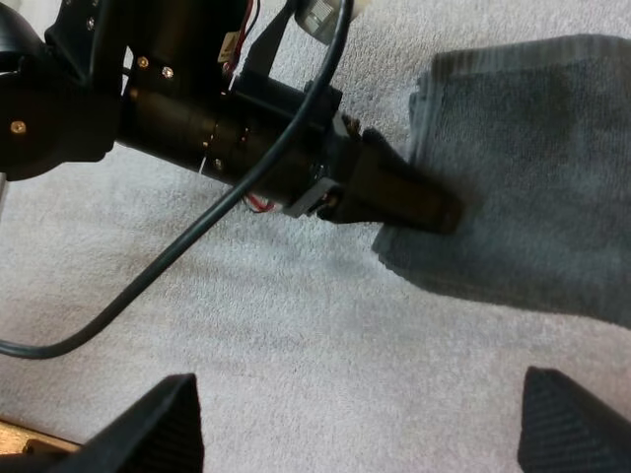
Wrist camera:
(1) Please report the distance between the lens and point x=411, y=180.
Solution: 329mm
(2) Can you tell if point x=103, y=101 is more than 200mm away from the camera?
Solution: yes
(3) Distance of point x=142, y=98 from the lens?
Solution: 281mm
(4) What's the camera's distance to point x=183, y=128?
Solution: 289mm
